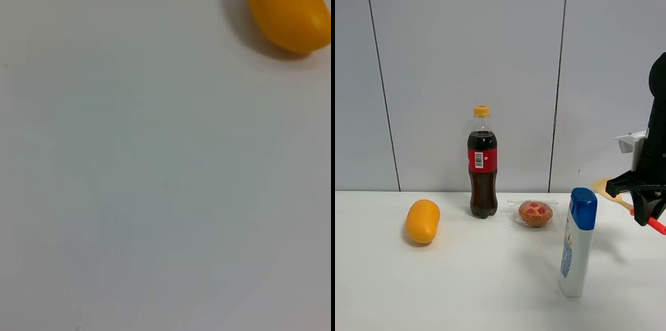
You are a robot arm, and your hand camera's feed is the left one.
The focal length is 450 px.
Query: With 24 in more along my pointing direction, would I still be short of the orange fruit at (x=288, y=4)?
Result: no
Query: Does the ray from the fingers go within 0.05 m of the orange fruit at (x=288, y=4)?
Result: no
